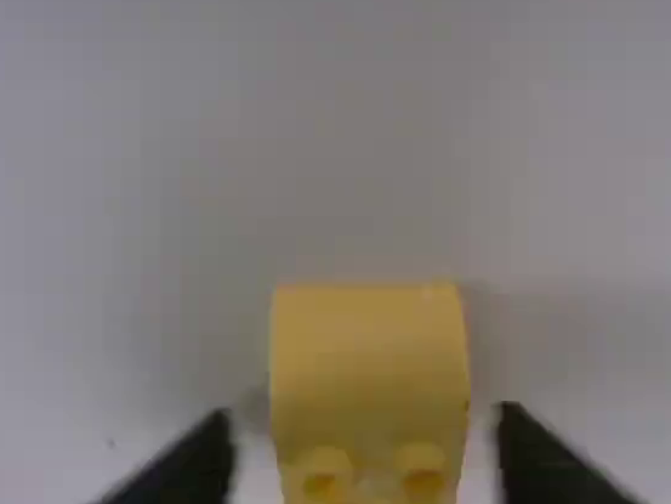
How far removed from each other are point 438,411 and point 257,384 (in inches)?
1.67

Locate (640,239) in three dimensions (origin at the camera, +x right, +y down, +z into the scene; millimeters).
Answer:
(56, -2, 83)

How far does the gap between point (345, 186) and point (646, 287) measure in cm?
6.3

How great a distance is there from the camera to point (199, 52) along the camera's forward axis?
69 millimetres

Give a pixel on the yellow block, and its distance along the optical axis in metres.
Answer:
(369, 369), 0.073 metres

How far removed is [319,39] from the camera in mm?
68

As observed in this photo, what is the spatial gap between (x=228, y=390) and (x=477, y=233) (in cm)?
6.1

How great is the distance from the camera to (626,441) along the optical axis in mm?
112

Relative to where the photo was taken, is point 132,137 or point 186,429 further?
point 186,429

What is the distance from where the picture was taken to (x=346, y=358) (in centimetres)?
7.4

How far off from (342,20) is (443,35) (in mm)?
14

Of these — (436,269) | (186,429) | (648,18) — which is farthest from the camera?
(186,429)

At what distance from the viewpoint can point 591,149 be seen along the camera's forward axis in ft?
0.246

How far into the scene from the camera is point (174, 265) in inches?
3.39

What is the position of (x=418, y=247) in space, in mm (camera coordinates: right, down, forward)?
(15, -1, 84)

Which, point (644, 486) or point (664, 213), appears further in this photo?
point (644, 486)

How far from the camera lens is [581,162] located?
0.250 ft

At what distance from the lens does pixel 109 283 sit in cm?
8.8
